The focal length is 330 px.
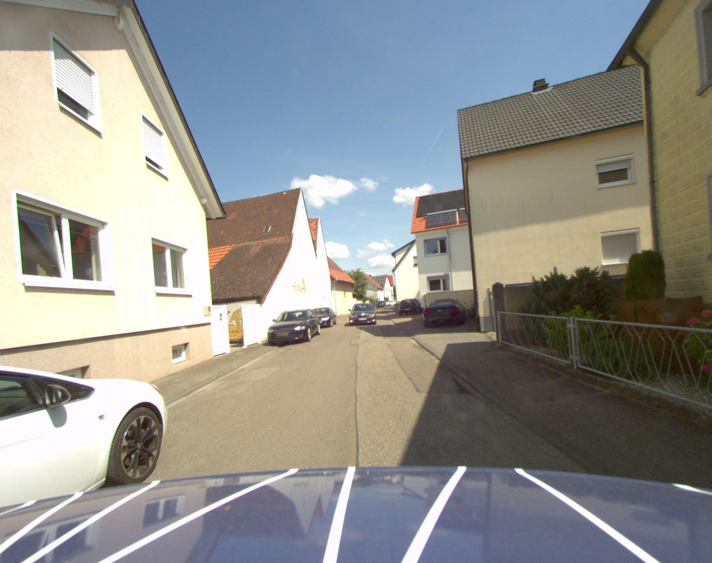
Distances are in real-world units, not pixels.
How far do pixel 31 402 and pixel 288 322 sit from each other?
1373cm

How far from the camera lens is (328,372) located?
776 cm

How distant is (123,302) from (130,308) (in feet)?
0.80

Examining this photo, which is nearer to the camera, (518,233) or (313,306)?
(518,233)

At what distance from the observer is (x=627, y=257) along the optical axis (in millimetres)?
10985

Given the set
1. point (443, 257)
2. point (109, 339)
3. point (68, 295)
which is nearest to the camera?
point (68, 295)

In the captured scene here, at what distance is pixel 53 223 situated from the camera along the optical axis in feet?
19.1

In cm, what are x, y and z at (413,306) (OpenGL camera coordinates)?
(509, -225, -2907)

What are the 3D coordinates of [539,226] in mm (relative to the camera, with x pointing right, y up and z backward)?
(6459, 1892, -11745)

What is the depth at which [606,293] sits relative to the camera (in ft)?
24.5

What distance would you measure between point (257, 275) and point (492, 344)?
12.3m

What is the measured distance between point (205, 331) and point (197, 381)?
2652 millimetres

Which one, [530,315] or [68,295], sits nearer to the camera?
[68,295]

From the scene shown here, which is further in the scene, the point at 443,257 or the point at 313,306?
the point at 313,306

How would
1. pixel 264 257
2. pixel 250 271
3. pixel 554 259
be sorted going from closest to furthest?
pixel 554 259 < pixel 250 271 < pixel 264 257

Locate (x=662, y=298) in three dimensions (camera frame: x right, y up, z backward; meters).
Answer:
(6.57, -0.39, -7.08)

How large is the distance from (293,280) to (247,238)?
528cm

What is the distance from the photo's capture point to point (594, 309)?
285 inches

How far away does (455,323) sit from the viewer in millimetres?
15160

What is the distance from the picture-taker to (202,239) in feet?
35.6

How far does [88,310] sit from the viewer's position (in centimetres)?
589

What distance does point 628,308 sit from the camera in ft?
20.8

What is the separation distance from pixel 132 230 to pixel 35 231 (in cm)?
199
